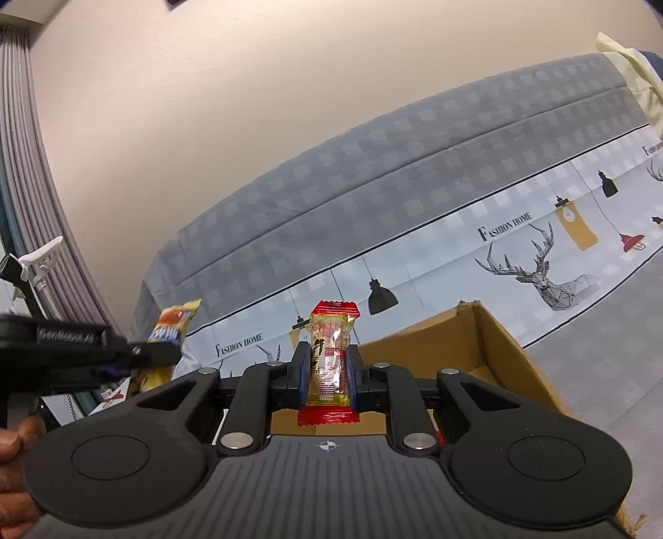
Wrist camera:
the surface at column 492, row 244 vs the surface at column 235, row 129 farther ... surface at column 235, row 129
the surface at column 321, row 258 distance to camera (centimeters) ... 63.4
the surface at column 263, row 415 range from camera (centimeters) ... 6.8
